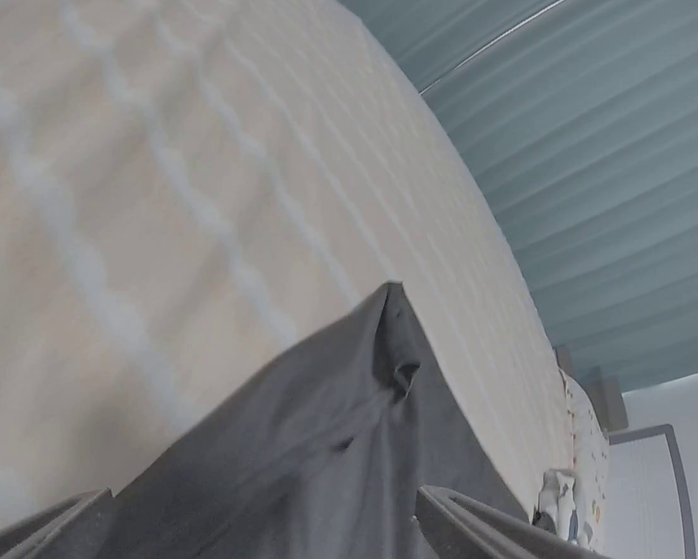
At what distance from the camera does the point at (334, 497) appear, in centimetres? Approximately 15.5 centimetres.
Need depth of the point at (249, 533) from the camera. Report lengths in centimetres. Estimated at 11.1 centimetres.
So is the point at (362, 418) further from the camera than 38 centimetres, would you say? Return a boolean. False
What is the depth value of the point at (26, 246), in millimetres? Its depth is about 86 millimetres.
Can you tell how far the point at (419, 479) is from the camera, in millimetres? Somewhere near 210 millimetres.
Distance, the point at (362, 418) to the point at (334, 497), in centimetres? 4.7 centimetres
